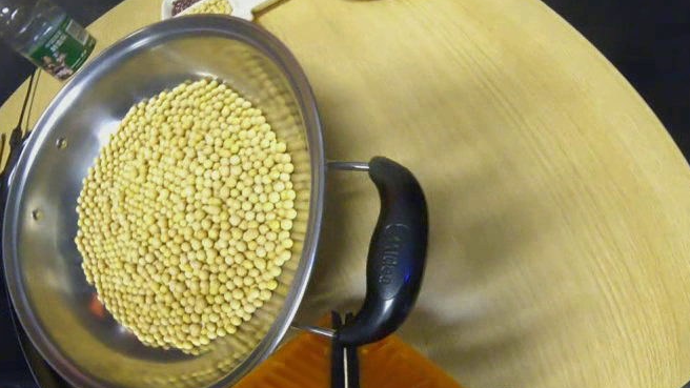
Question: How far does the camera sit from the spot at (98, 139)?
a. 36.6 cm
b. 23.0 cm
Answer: b

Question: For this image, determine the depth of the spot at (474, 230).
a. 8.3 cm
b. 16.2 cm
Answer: b

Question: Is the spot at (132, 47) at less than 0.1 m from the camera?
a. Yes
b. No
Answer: b

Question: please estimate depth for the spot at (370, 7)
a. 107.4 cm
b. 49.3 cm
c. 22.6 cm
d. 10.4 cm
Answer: c

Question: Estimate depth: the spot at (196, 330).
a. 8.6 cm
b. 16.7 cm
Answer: b

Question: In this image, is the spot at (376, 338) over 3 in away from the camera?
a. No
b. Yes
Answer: b

